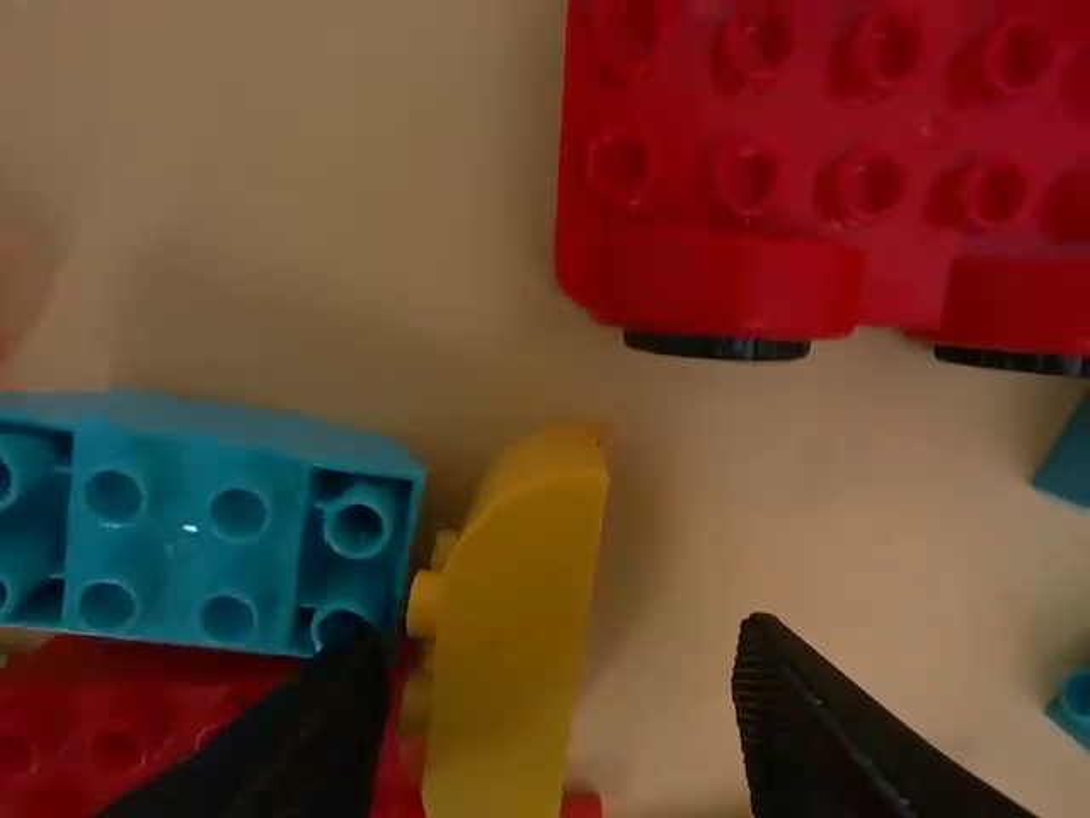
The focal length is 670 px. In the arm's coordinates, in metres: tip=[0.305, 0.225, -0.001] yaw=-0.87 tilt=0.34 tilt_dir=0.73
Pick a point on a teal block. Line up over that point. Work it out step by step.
Teal block: pixel (206, 537)
Going straight down, the gripper lands at: (563, 656)
Error right in the picture ≈ -0.048 m
Error up in the picture ≈ 0.019 m
Picture right, in the arm's axes = (cos(yaw), sin(yaw)) = (cos(-0.87), sin(-0.87)) = (0.645, -0.764)
Picture up, in the arm's axes = (-sin(yaw), cos(yaw)) = (0.764, 0.645)
Move = error right × picture right + error up × picture up = -0.048 × (0.645, -0.764) + 0.019 × (0.764, 0.645) = (-0.016, 0.049) m
Target = tip + move = (0.305, 0.225) + (-0.016, 0.049) = (0.289, 0.274) m
Length of the move = √((-0.016)² + 0.049²) = 0.052 m
Lined up to begin with (within 0.02 m)? 0.052 ≥ 0.02, so no
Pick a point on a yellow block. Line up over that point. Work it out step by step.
Yellow block: pixel (513, 655)
Going straight down, the gripper lands at: (563, 656)
Error right in the picture ≈ -0.007 m
Error up in the picture ≈ 0.004 m
Picture right, in the arm's axes = (cos(yaw), sin(yaw)) = (cos(-0.87), sin(-0.87)) = (0.645, -0.764)
Picture up, in the arm's axes = (-sin(yaw), cos(yaw)) = (0.764, 0.645)
Move = error right × picture right + error up × picture up = -0.007 × (0.645, -0.764) + 0.004 × (0.764, 0.645) = (-0.001, 0.008) m
Target = tip + move = (0.305, 0.225) + (-0.001, 0.008) = (0.304, 0.233) m
Length of the move = √((-0.001)² + 0.008²) = 0.008 m
Lined up to begin with (within 0.02 m)? 0.008 < 0.02, so yes
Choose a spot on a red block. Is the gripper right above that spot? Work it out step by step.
Red block: pixel (103, 735)
Going straight down, the gripper lands at: (563, 656)
Error right in the picture ≈ -0.065 m
Error up in the picture ≈ -0.009 m
Picture right, in the arm's axes = (cos(yaw), sin(yaw)) = (cos(-0.87), sin(-0.87)) = (0.645, -0.764)
Picture up, in the arm's axes = (-sin(yaw), cos(yaw)) = (0.764, 0.645)
Move = error right × picture right + error up × picture up = -0.065 × (0.645, -0.764) + (-0.009) × (0.764, 0.645) = (-0.049, 0.044) m
Target = tip + move = (0.305, 0.225) + (-0.049, 0.044) = (0.256, 0.269) m
Length of the move = √((-0.049)² + 0.044²) = 0.066 m
Lined up (within 0.02 m)? 0.066 ≥ 0.02, so no
